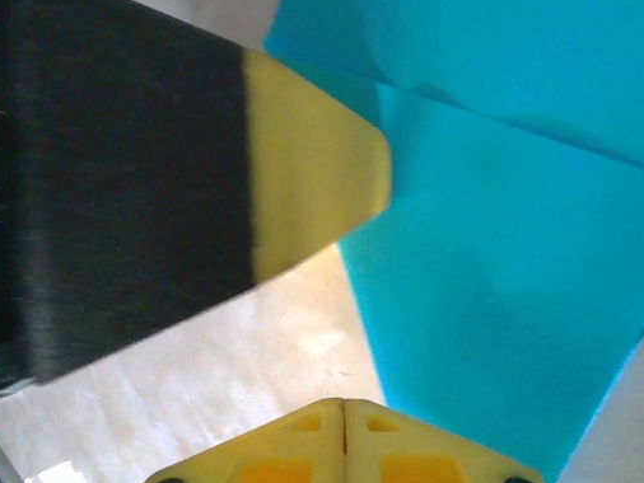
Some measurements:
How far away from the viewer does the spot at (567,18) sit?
8.0 centimeters.

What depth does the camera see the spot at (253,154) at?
7.5 centimeters.

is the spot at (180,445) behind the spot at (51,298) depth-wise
Yep.

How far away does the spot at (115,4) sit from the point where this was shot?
6.8 centimeters.

